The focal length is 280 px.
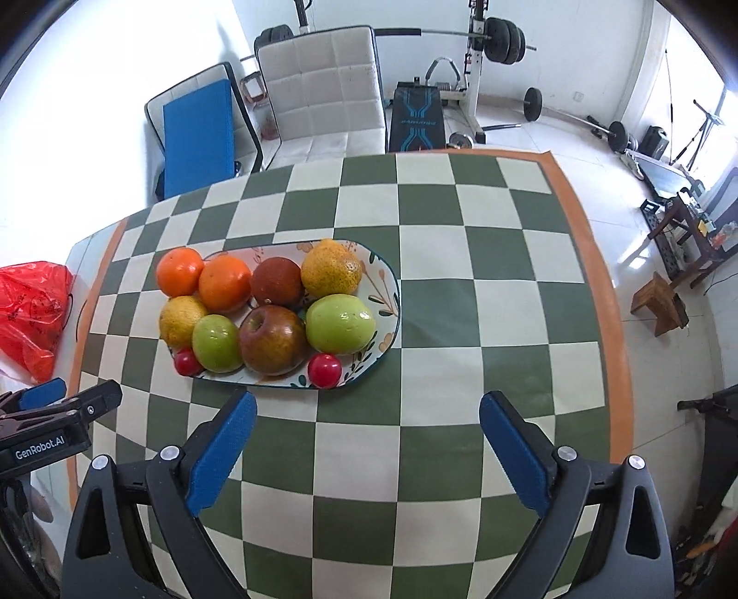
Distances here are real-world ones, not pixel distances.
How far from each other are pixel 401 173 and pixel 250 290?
0.253 m

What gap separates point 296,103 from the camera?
0.774 metres

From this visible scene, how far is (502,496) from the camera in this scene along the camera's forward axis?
0.205m

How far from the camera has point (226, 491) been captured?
23.1 cm

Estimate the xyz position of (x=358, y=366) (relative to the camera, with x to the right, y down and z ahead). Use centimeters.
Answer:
(-0.7, 4.7, 24.9)

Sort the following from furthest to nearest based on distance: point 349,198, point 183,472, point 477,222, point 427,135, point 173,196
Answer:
point 427,135
point 173,196
point 349,198
point 477,222
point 183,472

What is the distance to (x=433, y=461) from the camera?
22.8 cm

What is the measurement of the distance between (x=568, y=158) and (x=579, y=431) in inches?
77.06

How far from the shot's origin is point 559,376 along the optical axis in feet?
0.785

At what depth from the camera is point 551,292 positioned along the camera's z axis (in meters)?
0.273

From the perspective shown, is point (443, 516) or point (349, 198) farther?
point (349, 198)

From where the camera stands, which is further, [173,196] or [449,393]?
[173,196]

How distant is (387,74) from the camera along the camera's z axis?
1441mm

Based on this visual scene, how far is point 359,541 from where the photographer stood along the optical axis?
20.4 cm

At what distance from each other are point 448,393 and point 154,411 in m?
0.350

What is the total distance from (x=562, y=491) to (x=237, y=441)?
0.108m

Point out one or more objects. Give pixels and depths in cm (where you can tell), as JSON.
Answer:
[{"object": "wooden stool", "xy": [659, 303]}, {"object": "oval flowered plate", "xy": [385, 281], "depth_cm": 27.4}]

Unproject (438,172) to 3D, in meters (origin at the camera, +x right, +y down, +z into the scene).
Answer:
(0.101, -0.197, 0.355)
